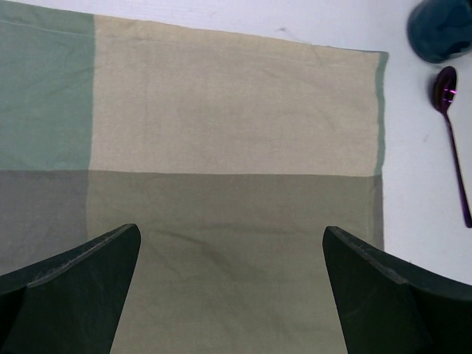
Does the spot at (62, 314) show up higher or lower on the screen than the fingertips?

Lower

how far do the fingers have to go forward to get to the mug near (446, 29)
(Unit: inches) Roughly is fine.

11 in

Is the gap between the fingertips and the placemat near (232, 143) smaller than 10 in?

Yes

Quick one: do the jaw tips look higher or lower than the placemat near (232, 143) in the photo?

Lower

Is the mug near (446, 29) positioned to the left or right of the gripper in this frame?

Right

